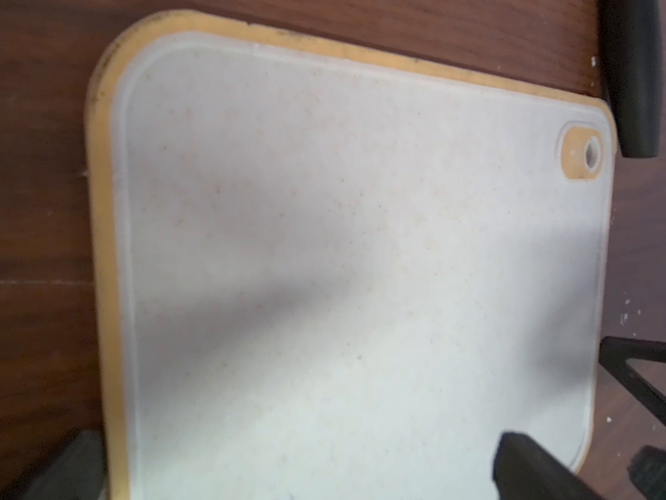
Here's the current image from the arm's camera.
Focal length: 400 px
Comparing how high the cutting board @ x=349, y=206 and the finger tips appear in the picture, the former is higher.
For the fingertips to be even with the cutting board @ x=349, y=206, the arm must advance 5.1 cm.
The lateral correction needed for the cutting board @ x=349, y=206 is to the right.
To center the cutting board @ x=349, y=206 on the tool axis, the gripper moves 1.7 cm right and 3.1 cm up.
